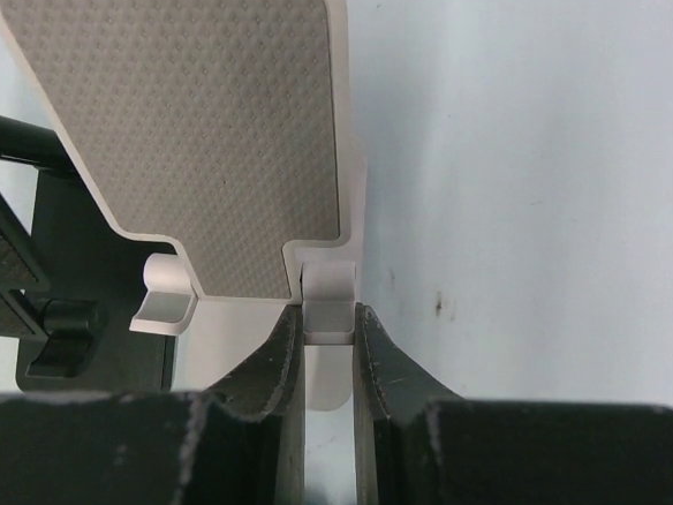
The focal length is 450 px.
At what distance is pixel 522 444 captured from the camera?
3.2 cm

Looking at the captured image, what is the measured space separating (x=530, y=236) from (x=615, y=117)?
6.1 cm

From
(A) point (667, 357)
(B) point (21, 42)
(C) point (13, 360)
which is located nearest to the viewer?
(B) point (21, 42)

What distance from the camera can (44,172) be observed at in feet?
0.66

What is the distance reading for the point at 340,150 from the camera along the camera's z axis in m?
0.10

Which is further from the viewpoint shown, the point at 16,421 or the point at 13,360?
the point at 13,360

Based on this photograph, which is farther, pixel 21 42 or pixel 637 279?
pixel 637 279

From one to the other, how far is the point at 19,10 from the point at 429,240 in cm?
15.0

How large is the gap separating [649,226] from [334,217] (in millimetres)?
144

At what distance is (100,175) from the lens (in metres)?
0.10

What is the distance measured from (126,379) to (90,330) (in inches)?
2.27

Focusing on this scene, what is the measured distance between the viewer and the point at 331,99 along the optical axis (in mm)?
88

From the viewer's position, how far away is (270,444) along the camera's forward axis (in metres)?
0.06

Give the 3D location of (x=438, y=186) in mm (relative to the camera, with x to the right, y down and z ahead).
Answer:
(43, -28, 191)

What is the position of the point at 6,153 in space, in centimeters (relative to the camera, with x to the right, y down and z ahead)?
(-10.6, -3.2, 14.3)

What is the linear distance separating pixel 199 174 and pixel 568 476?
9.3 cm

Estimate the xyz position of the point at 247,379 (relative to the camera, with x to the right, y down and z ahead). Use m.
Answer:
(-0.017, 0.024, 0.085)

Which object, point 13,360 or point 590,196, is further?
point 13,360

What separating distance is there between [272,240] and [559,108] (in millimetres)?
142

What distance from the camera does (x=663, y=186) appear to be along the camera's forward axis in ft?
0.59

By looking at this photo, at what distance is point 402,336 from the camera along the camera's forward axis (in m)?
0.19

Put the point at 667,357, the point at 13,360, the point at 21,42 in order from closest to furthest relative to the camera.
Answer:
the point at 21,42, the point at 667,357, the point at 13,360

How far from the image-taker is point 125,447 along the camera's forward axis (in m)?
0.03
